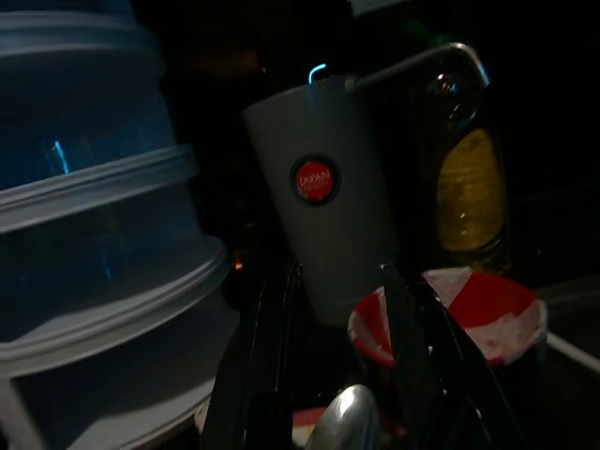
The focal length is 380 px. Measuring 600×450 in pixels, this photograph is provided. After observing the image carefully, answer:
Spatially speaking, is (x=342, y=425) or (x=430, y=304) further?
(x=342, y=425)

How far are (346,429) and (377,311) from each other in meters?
0.12

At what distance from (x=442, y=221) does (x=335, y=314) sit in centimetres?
16.7

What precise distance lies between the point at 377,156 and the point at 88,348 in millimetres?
296

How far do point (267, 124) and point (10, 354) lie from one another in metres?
0.27

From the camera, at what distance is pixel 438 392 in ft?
0.22

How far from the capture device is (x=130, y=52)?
288mm

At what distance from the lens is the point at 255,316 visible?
81mm

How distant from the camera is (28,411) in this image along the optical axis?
0.926 feet

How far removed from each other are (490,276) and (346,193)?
142mm

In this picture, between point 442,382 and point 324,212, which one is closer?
point 442,382

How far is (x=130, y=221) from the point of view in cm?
42.7

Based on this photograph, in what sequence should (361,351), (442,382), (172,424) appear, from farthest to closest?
(172,424)
(361,351)
(442,382)

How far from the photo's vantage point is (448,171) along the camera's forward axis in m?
0.43

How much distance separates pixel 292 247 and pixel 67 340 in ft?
0.71

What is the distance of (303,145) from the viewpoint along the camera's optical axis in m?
0.35

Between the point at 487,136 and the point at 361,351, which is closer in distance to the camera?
the point at 361,351

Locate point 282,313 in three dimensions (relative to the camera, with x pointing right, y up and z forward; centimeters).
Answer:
(-0.5, -2.0, 8.3)

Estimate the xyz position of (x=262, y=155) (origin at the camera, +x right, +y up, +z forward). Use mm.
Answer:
(-41, 65, 376)

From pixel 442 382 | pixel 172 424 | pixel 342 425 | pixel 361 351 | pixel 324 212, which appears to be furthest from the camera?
pixel 324 212

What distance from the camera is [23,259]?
359mm

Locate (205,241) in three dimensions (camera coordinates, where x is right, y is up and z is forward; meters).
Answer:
(-0.110, -0.022, 0.427)

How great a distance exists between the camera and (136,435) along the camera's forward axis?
29.8cm
